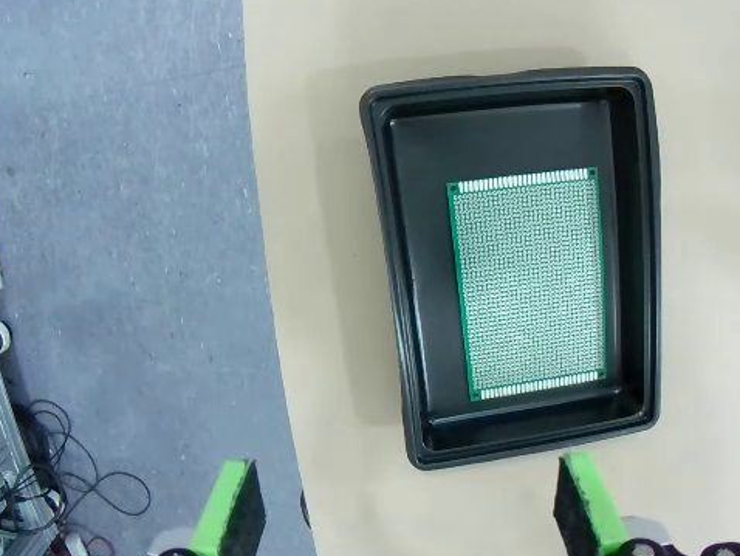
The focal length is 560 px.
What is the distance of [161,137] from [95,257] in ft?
1.066

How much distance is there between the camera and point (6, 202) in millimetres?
1164

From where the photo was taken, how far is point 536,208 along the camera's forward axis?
10.84 inches

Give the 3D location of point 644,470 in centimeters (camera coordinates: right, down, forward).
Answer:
(17.7, 12.4, 31.4)

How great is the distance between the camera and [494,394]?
30.0 centimetres

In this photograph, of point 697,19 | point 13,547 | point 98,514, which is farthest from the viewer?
point 98,514

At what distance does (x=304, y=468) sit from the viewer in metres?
0.316

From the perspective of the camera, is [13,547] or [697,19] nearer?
[697,19]

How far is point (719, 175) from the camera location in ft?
0.886

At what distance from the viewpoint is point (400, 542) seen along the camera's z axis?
328 mm

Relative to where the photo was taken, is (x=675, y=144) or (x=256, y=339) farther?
(x=256, y=339)

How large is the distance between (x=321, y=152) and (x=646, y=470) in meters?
0.279

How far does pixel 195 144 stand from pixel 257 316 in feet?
1.311

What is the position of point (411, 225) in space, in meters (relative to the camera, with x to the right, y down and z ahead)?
(0.020, -0.026, 0.278)

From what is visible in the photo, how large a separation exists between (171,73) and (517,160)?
104.4 centimetres

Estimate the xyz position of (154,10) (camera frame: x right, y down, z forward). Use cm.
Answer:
(-48.1, -58.7, 106.5)

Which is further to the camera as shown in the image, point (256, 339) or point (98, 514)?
point (98, 514)

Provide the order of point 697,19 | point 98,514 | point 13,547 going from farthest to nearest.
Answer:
point 98,514
point 13,547
point 697,19

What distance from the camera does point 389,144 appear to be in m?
0.258

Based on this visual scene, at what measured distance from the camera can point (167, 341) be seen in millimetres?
1240

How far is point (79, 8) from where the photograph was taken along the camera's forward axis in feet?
3.476

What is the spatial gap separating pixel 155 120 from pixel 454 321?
104.6cm

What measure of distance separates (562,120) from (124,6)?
1.157m
